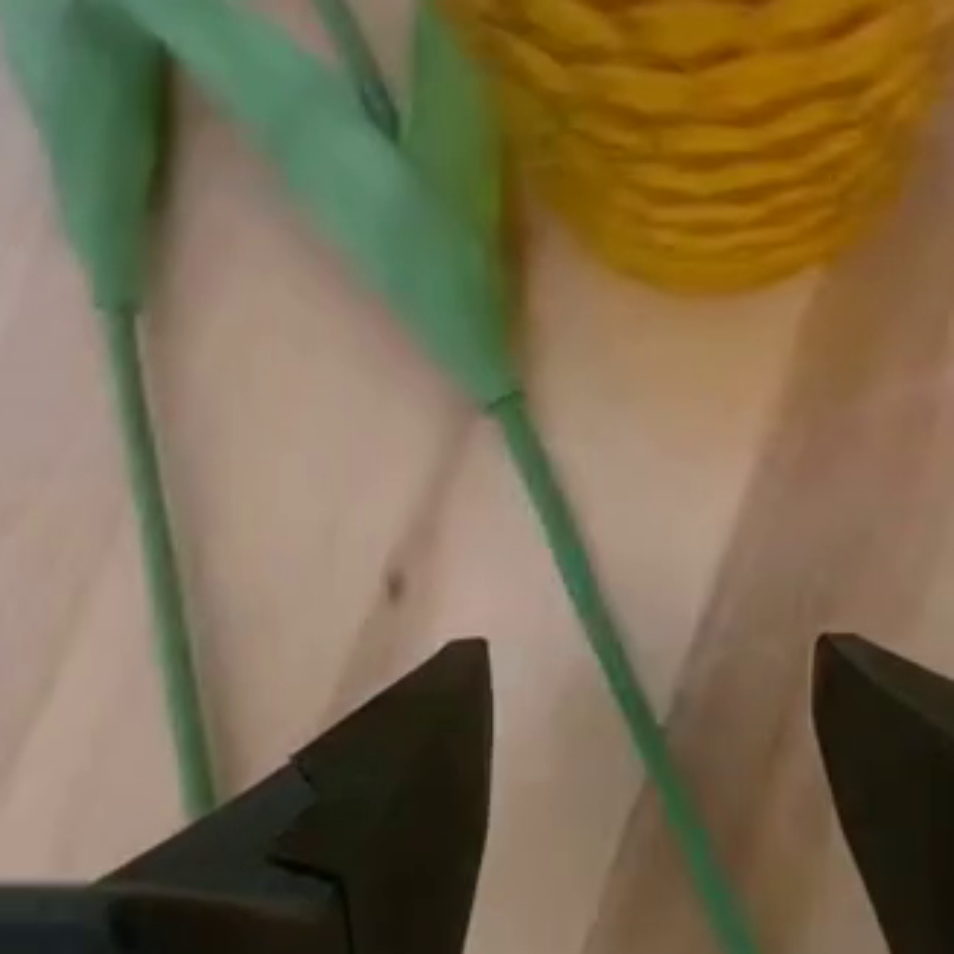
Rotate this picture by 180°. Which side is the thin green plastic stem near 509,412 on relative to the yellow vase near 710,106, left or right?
Right.
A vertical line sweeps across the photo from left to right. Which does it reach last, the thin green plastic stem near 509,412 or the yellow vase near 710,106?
The yellow vase.
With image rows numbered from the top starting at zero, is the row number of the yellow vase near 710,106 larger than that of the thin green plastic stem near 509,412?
No.
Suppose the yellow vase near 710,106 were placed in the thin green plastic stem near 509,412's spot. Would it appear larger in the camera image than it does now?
No.
